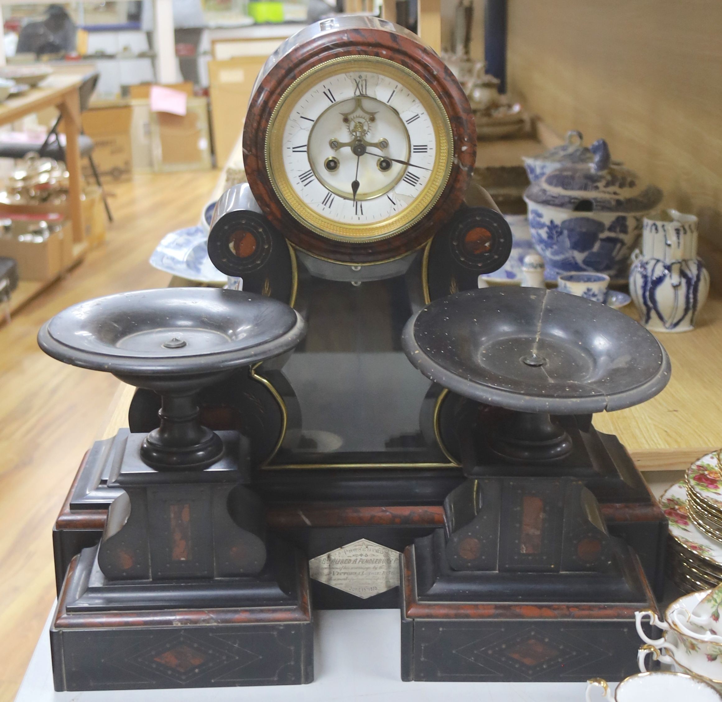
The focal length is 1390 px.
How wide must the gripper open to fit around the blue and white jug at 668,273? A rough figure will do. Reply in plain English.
The blue and white jug at 668,273 measures 0.1 meters across.
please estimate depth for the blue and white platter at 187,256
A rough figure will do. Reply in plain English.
The blue and white platter at 187,256 has a depth from the camera of 2.0 meters.
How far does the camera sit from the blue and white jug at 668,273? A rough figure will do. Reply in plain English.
The blue and white jug at 668,273 appears at a camera distance of 1.8 meters.
